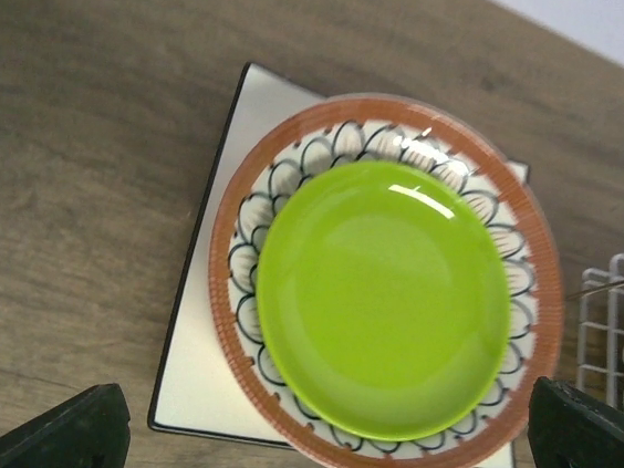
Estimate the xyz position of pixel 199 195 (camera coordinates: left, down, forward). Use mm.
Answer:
(68, -23, 267)

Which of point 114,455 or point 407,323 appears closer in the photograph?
point 114,455

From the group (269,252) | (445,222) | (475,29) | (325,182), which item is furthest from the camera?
(475,29)

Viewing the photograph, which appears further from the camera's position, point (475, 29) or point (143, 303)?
point (475, 29)

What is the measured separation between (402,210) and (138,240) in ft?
0.50

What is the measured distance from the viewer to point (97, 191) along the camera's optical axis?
250 mm

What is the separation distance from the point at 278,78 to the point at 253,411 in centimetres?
19.7

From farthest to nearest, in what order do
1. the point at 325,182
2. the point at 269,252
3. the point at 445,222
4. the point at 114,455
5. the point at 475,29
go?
the point at 475,29, the point at 445,222, the point at 325,182, the point at 269,252, the point at 114,455

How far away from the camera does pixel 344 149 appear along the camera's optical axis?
0.846 ft

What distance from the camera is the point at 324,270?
0.24 metres

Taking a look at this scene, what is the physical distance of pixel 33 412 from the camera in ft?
0.70

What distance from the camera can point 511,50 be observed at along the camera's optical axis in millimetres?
383

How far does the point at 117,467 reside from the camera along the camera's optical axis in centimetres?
9.0

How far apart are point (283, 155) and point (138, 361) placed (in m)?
0.14

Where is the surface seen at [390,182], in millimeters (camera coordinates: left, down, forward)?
(-46, -30, 253)

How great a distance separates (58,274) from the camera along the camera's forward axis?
0.764 ft

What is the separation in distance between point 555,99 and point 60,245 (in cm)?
40.4

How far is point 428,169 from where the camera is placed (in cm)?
27.4

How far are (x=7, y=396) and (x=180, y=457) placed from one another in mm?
90

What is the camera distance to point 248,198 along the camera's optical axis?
0.725 feet

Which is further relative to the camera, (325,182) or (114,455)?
(325,182)

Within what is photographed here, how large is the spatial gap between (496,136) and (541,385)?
0.30 meters

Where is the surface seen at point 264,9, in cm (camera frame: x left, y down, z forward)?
(3.4, -16.1, 31.6)
